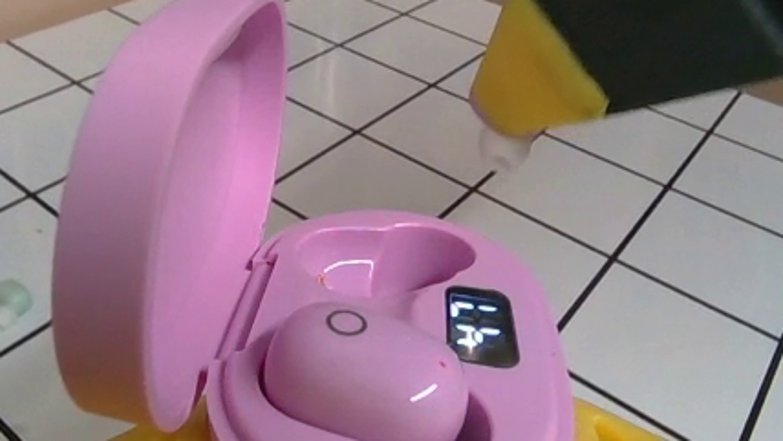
From the camera's view, which side of the seated earbud at pixel x=359, y=374 faces away from the lid, left or right, so a sideways reach there won't hit the lid?
right
Which horizontal direction in the image must a gripper holding the seated earbud at pixel x=359, y=374 go to deliver it to the lid, left or right?
left
If this picture were projected onto a translucent screen, which side would the pink charging case at pixel x=172, y=297 be on for someone watching from behind it: right or left?
right
